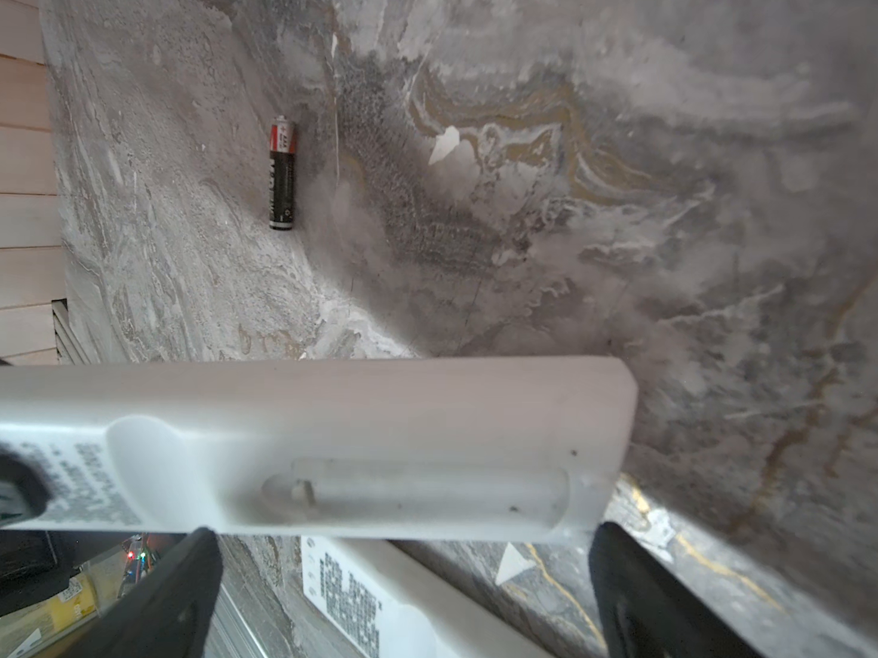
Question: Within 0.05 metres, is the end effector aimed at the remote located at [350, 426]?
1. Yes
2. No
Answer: 1. Yes

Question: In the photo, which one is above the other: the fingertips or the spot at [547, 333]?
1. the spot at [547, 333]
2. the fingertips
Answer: 1. the spot at [547, 333]

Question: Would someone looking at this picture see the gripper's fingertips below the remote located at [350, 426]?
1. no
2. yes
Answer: 2. yes

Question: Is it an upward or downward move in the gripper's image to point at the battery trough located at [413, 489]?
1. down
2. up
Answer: 2. up

